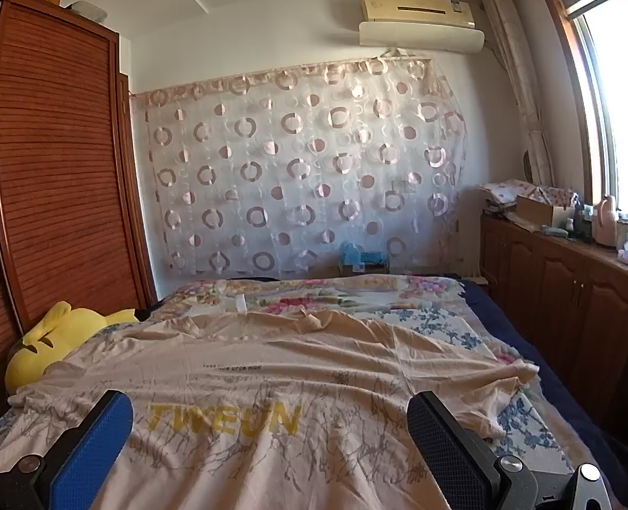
How long would a straight line from the surface at (279,212) to the surface at (286,246) be? Tell me briefly.
About 0.23 m, straight-line.
Please determine how far apart the surface at (362,305) and the surface at (58,336) are. Answer in a sentence.
That's roughly 1.07 m.
Estimate the camera's range to the surface at (332,182). Answer in a sentence.
I'd say 2.17 m.
